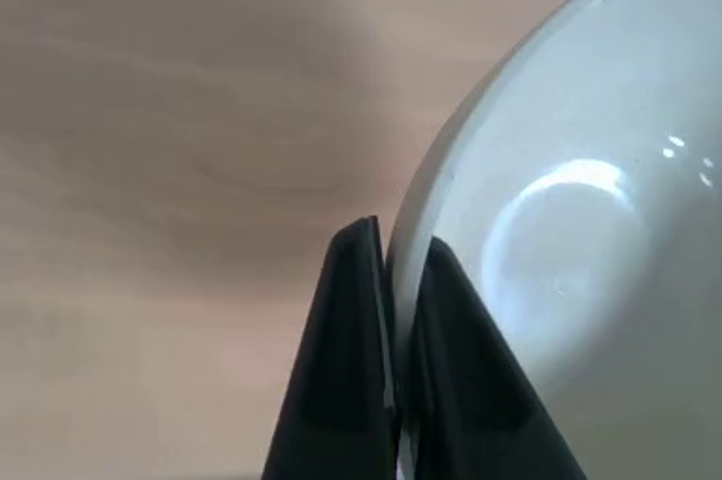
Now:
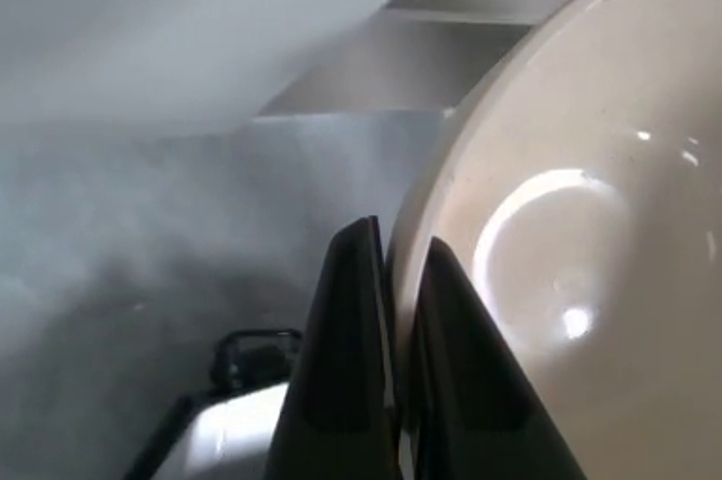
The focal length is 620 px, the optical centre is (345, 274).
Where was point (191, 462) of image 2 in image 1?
out of view
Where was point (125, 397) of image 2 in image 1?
out of view
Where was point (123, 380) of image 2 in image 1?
out of view
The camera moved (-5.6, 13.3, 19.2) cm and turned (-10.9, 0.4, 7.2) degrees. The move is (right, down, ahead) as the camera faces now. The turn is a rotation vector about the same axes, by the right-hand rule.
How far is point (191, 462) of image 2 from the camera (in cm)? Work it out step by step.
Match in image 1: out of view, so can't triangulate
Depth by eye: about 57.3 cm
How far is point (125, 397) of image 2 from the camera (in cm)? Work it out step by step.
Match in image 1: out of view, so can't triangulate
Depth by eye: about 77.0 cm
